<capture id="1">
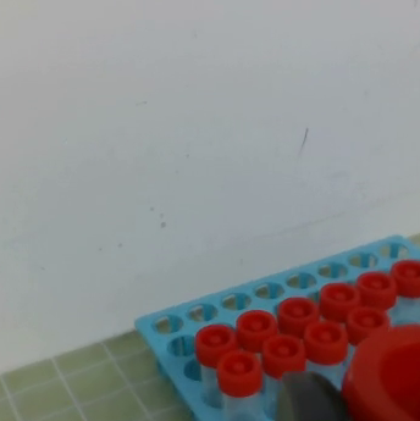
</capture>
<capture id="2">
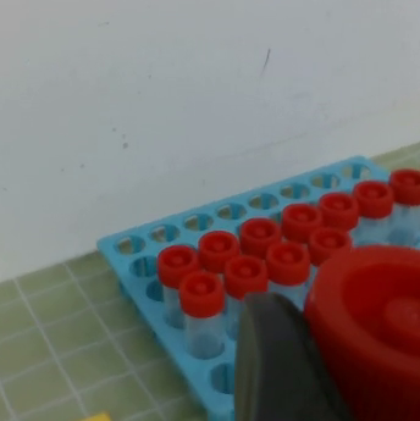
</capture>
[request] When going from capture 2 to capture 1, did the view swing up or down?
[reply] up
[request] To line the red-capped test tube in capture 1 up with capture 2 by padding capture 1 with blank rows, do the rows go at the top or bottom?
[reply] bottom
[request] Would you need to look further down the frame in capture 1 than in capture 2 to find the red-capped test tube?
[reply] yes
